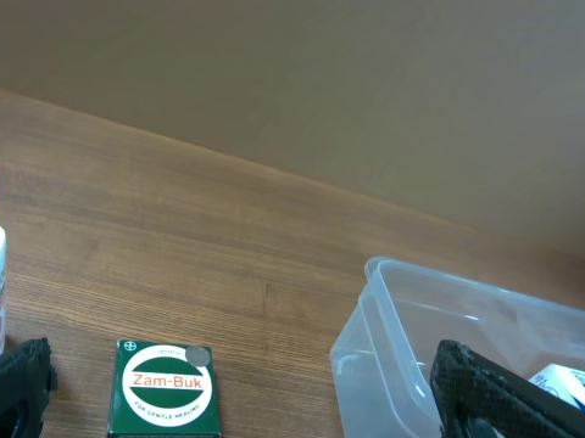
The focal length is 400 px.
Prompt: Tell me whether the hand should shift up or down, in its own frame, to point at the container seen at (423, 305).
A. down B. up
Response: A

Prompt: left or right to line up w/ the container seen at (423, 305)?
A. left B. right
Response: B

